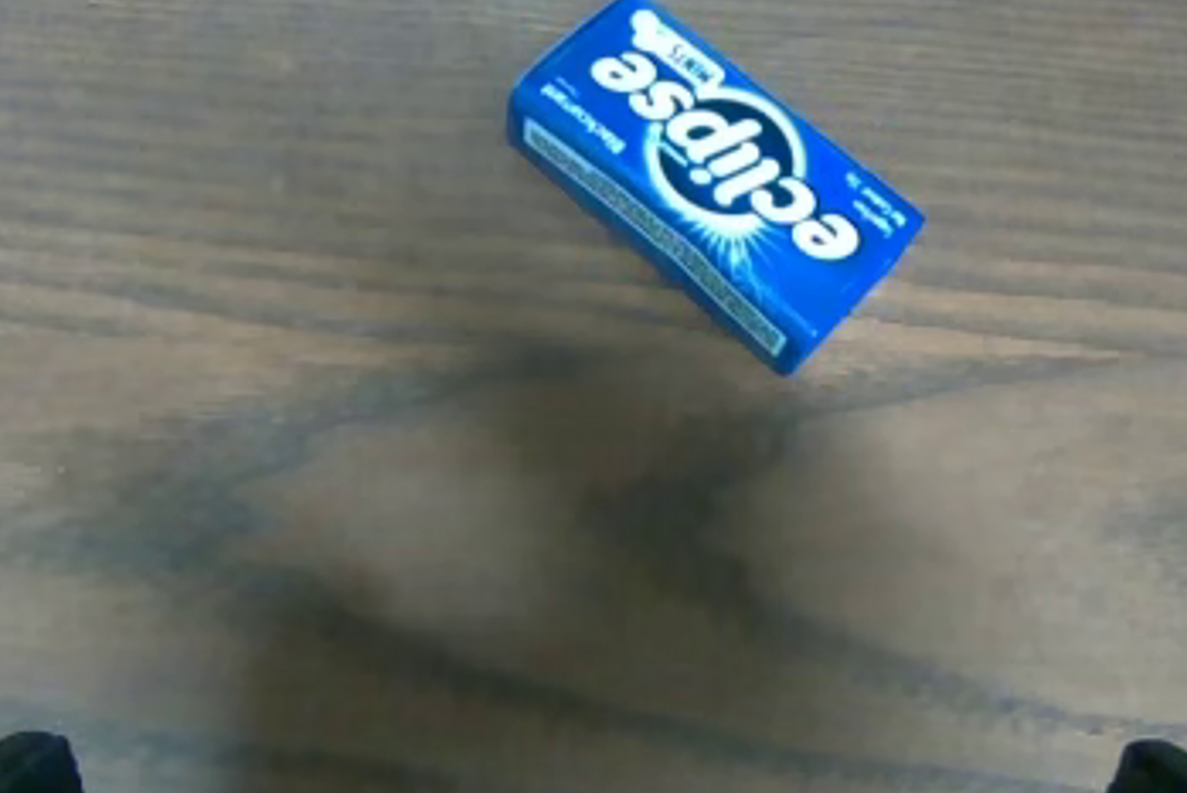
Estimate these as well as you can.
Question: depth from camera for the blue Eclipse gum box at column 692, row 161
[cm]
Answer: 21

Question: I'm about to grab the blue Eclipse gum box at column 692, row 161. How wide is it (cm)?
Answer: 4

